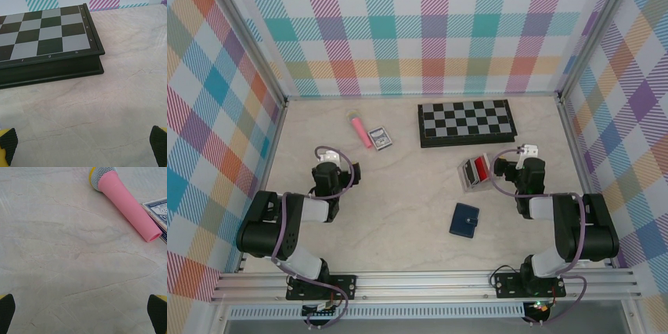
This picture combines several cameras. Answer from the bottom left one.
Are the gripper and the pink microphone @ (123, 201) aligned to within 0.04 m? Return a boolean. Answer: False
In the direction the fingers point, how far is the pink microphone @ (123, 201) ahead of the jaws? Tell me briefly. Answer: Around 0.149 m to go.
